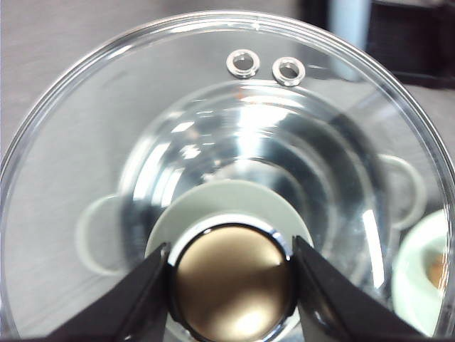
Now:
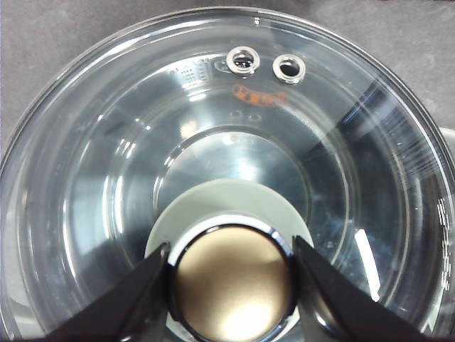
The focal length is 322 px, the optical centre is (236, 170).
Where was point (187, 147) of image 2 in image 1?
[223, 168]
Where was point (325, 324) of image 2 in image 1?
on the gripper
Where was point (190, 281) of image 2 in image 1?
moved
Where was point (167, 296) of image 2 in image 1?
on the gripper
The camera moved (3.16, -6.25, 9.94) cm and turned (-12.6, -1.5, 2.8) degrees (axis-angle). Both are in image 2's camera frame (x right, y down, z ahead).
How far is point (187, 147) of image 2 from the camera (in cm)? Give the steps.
In image 1: (223, 168)
Lens distortion: small
With the camera's turn undone = (223, 168) rotated by (12.6, 1.5, -2.8) degrees = (229, 96)
Shift in y = 96 - 147 = -51 px
Pixels from centre = 96 - 170 = -74 px
Depth = (focal length · move down - pixels from centre · move ahead) / shift = (322 · (-6.25) - (-74) · 9.94) / (-51) = (-2012.5 - (-735.56)) / (-51) = -1276.94 / (-51) = 25.0 cm
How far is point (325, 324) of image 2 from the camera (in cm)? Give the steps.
In image 1: it moves with the camera, so can't triangulate
Depth by eye ≈ 7.0 cm
